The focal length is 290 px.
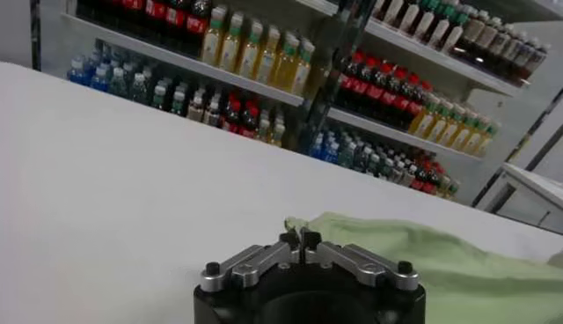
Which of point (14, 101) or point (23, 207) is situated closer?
point (23, 207)

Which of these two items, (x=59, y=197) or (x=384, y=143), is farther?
(x=384, y=143)

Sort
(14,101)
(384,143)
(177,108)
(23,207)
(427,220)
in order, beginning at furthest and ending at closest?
(384,143) → (177,108) → (427,220) → (14,101) → (23,207)

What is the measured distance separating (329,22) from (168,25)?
601 millimetres

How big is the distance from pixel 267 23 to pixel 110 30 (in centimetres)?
59.6

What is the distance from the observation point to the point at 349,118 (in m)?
1.24

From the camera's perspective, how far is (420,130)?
4.409 feet

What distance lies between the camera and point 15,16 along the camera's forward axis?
1464 millimetres

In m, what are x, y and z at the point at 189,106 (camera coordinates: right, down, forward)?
(-0.372, -0.244, 1.169)

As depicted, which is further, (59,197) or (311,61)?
(311,61)

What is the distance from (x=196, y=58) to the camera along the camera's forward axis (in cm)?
109.5

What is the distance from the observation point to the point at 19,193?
0.808 ft

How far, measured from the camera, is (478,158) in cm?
142.1

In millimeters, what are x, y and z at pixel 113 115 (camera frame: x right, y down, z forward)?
(-229, -69, 393)

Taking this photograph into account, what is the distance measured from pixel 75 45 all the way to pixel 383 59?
4.548 ft

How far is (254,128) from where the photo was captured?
4.101 feet

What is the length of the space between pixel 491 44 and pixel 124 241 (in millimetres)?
1550

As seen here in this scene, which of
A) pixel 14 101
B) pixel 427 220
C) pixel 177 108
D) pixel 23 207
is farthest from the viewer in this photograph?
pixel 177 108

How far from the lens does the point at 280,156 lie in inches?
18.86

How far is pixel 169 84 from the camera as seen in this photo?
1220 millimetres

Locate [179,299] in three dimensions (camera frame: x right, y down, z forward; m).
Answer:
(-0.077, 0.101, 0.219)

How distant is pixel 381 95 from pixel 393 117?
0.433ft

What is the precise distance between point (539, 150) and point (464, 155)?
4.710 ft
